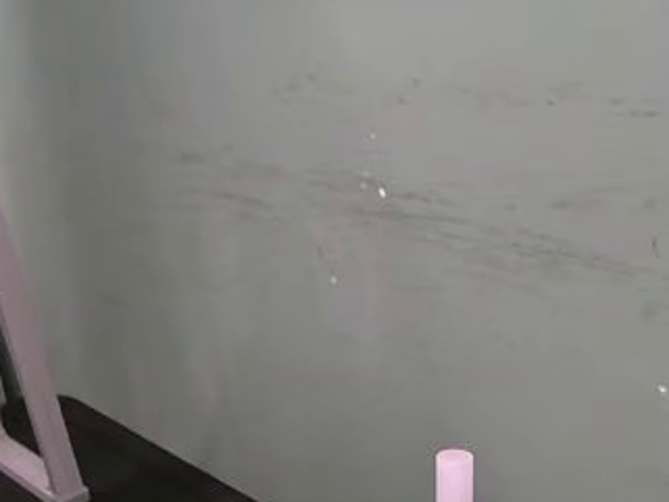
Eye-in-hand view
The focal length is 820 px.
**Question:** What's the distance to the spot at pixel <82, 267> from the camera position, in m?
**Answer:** 1.38 m.

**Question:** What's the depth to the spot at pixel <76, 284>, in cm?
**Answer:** 142 cm.

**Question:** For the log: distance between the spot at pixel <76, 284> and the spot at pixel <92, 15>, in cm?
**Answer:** 46 cm.

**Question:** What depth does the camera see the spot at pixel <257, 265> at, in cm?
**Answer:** 104 cm.

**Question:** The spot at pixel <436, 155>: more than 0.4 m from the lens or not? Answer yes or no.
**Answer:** Yes.

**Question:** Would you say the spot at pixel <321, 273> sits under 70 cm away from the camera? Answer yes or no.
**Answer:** No.

